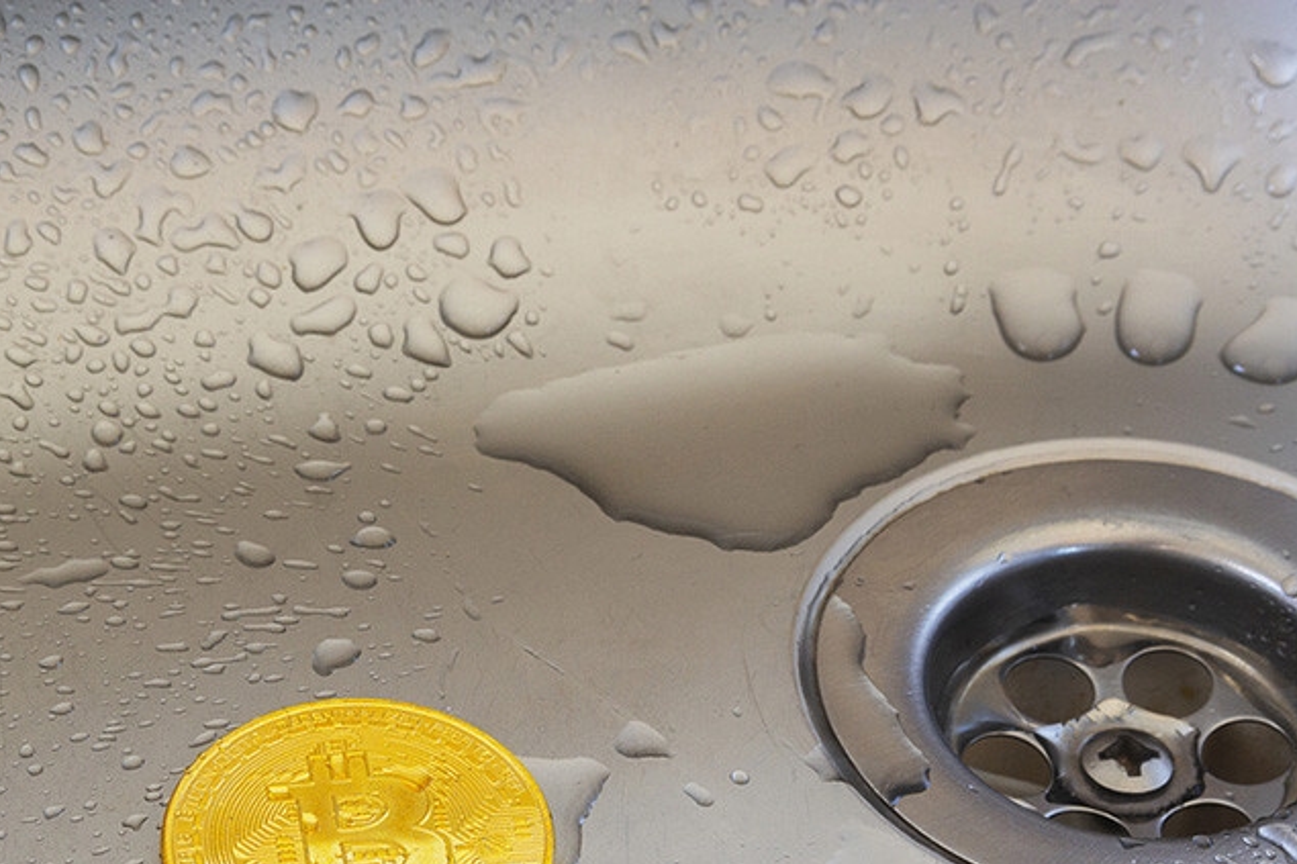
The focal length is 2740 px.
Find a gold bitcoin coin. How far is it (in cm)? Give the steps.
Position in the image: (356, 850)
Opposite edges: (164, 846), (548, 854)
Size in the image = √((548 - 164)² + (854 - 846)²) = 384 px
Actual size ≈ 3.8 cm
Distance from the camera = focal length · actual size / size in the image = 2740 · 3.8 / 384 = 27.1 cm
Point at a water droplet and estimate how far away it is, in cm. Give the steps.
Position in the image: (734, 434)
Opposite edges: (481, 450), (963, 425)
Size in the image = √((963 - 481)² + (450 - 425)²) = 483 px
Actual size ≈ 5.7 cm
Distance from the camera = focal length · actual size / size in the image = 2740 · 5.7 / 483 = 32.3 cm
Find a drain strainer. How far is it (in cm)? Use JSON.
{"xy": [1136, 673], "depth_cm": 31.6}
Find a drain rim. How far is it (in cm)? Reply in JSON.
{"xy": [1132, 860], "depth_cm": 28.4}
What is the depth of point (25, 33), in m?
0.321
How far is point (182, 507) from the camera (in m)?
0.311
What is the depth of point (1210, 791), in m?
0.307
